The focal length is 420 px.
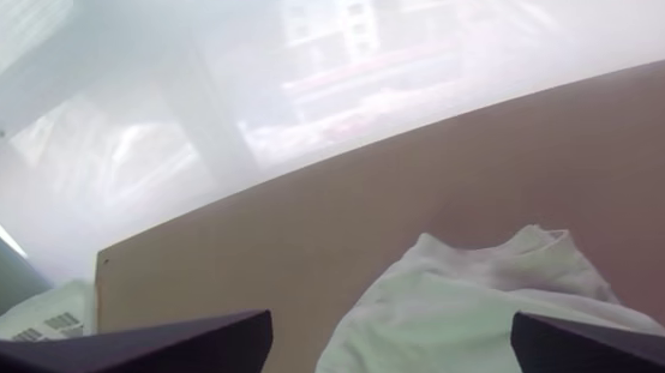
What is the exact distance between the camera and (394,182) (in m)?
0.51

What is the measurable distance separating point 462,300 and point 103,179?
2.322ft

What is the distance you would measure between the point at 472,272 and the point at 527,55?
563 mm

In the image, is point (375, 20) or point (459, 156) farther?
point (375, 20)

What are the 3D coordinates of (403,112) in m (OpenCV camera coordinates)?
(0.138, -0.148, 0.798)

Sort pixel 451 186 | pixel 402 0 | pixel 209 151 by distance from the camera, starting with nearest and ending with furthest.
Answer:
pixel 451 186 → pixel 402 0 → pixel 209 151

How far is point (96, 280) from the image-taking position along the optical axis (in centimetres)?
54.1

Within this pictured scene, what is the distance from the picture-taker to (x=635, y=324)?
30.2 cm

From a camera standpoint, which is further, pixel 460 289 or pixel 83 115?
pixel 83 115

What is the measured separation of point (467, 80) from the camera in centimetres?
77.0

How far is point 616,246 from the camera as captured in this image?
371 mm

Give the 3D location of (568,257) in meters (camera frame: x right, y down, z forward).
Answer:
(0.238, 0.070, 0.367)

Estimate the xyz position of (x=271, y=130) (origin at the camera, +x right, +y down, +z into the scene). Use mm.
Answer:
(-115, -106, 769)

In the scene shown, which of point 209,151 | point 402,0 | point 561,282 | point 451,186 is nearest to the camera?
point 561,282

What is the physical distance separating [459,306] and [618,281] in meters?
0.18

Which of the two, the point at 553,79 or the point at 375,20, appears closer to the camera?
the point at 375,20

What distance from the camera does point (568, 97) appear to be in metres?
0.53

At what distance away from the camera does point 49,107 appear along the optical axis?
23.57 inches

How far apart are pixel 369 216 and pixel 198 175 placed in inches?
17.70

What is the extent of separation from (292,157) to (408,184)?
0.37 m

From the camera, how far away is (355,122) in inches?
31.35

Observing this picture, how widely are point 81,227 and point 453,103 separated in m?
0.85

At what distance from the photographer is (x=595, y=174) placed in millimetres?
435
